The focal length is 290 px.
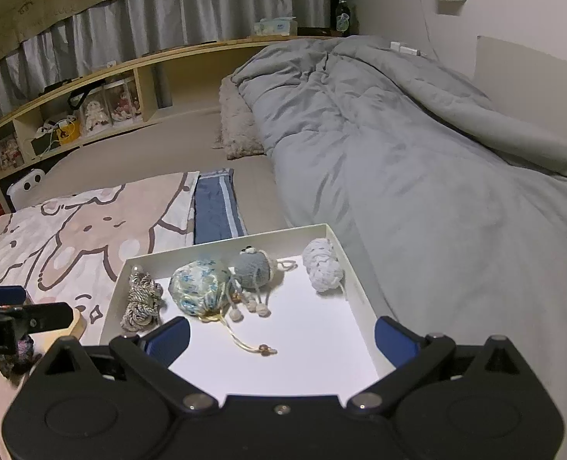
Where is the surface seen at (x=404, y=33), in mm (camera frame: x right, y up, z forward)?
(467, 781, 858)

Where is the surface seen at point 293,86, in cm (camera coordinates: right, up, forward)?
(2.7, 39.7, 72.1)

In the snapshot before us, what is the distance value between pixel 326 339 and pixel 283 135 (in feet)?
1.559

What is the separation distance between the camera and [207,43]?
944mm

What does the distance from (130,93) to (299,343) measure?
123.8cm

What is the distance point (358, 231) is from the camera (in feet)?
1.217

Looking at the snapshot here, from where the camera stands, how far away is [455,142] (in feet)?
1.422

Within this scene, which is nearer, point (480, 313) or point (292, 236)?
point (480, 313)

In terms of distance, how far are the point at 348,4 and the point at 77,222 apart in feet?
4.710

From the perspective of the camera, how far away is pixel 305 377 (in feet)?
0.931

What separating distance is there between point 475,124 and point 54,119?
1.750 metres

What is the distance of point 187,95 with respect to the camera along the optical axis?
50.10 inches

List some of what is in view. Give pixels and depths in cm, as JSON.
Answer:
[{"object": "floral drawstring pouch", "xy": [199, 286], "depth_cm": 36.6}, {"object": "shallow white box", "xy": [350, 263], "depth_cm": 35.1}, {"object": "fuzzy pillow", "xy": [237, 126], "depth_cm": 81.3}, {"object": "blue striped cloth", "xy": [217, 211], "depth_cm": 56.0}, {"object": "grey crochet creature", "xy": [253, 271], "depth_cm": 36.7}]

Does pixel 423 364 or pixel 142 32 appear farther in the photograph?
pixel 142 32

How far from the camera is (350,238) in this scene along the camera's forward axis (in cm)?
39.1

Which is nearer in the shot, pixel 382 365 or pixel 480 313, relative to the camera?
pixel 480 313

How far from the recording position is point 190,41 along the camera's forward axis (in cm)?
115.6

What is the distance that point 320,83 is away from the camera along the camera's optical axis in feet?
2.342
